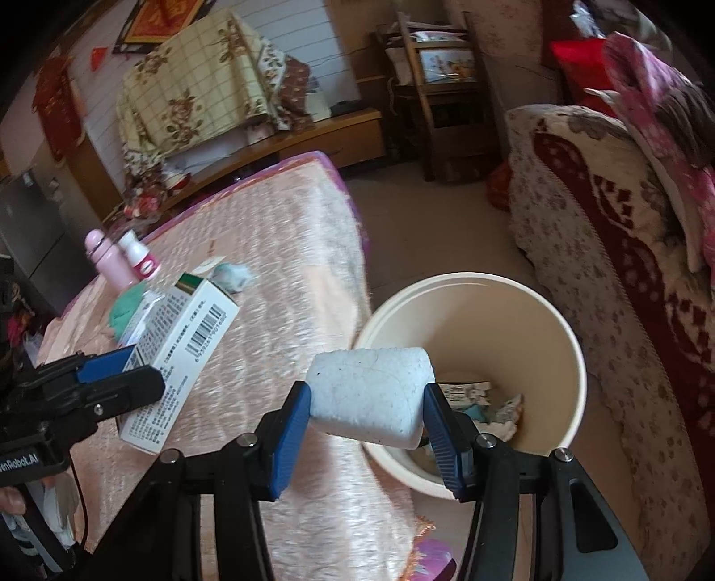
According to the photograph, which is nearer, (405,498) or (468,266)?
(405,498)

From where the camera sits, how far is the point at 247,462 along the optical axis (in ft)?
0.219

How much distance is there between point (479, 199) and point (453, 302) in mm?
967

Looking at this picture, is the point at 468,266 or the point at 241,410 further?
the point at 468,266

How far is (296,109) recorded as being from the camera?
3.680 ft

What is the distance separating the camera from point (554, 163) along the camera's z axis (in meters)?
0.392

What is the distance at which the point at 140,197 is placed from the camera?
115.2cm

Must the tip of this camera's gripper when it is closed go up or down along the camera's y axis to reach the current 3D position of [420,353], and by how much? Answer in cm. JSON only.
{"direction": "up", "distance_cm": 2.0}

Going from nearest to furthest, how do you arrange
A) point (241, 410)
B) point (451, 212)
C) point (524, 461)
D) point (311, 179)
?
1. point (524, 461)
2. point (241, 410)
3. point (311, 179)
4. point (451, 212)

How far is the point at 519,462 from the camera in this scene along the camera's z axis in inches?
2.58

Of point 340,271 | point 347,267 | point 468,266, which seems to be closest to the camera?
point 340,271

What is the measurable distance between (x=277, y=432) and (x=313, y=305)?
184 millimetres

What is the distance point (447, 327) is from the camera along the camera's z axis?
407 mm

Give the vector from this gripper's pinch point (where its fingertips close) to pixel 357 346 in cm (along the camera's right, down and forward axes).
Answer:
(-0.6, 0.0, 18.1)

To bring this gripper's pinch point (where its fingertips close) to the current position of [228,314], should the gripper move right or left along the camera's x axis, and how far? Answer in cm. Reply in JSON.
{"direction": "left", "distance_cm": 7.1}

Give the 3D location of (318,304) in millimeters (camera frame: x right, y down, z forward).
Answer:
(-42, -10, 260)

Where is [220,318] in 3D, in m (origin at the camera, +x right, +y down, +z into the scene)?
(-0.074, 0.002, 0.129)

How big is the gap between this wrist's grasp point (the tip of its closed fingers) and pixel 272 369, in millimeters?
119

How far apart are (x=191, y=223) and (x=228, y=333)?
0.479 m

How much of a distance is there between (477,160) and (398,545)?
56.49 inches

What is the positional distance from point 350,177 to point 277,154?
0.488 m

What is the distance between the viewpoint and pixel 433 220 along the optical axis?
41.97 inches

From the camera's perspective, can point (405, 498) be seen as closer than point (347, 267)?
Yes

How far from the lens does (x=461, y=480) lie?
0.212 ft

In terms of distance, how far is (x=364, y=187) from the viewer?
4.603ft

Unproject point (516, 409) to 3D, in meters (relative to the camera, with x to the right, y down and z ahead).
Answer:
(0.250, 0.154, 0.376)

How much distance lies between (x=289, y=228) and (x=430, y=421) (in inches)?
13.49
